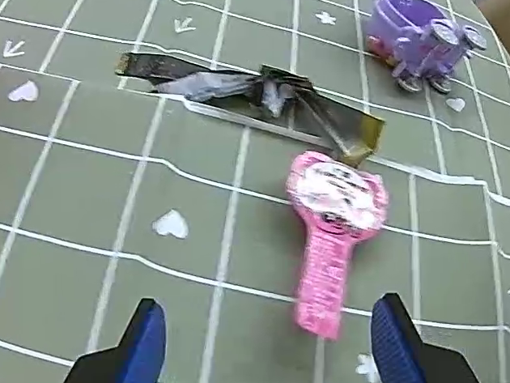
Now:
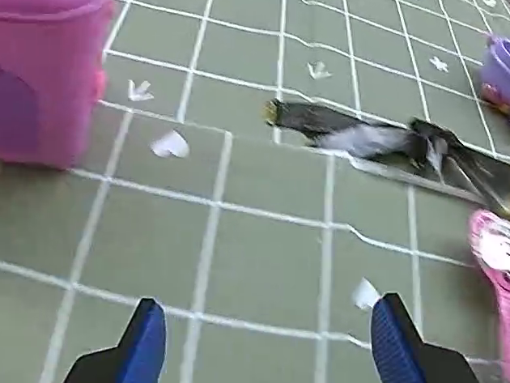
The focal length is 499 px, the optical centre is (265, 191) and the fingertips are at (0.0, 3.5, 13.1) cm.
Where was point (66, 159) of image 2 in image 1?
out of view
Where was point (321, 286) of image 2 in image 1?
[124, 211]
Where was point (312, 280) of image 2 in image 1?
[118, 206]
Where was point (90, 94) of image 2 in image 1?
out of view
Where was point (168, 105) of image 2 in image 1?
[34, 59]
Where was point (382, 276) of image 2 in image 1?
[194, 208]
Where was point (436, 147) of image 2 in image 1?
[279, 91]
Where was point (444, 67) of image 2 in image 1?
[332, 21]
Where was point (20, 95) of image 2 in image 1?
out of view
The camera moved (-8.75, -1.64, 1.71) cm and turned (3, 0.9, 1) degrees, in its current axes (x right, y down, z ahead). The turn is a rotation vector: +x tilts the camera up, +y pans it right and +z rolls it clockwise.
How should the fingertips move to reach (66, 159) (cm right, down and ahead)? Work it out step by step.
In image 1: out of view, so can't triangulate
Depth ≈ 19.0 cm
Right of the camera ≈ -8.0 cm
Down from the camera ≈ -1.3 cm
Offset = (right, down, depth) - fingertips = (-8.0, -1.3, 19.0) - (0.0, 3.5, 13.1) = (-8.0, -4.8, 5.9) cm
Between the fingers? no
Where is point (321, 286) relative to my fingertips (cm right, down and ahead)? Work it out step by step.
In image 1: (124, 211)
Lens distortion: small
With the camera's turn undone = (124, 211) rotated by (-3, -0.9, -1) degrees = (116, 240)
Disparity in x = 116 - 321 = -205 px
Pixels from centre = 116 - 265 = -149 px
Depth = (focal length · move right - pixels from centre · move ahead) / disparity = (499 · (-8.75) - (-149) · 1.71) / (-205) = (-4366.25 - (-254.79)) / (-205) = -4111.46 / (-205) = 20.1 cm
Right of the camera = (x - centre x) · depth / focal length = (321 - 265) · 20.1 / 499 = 2.3 cm
Down from the camera = (y - centre y) · depth / focal length = (286 - 191) · 20.1 / 499 = 3.8 cm
Offset = (right, down, depth) - fingertips = (2.3, 3.8, 20.1) - (0.0, 3.5, 13.1) = (2.3, 0.3, 7.0) cm
Between the fingers? no
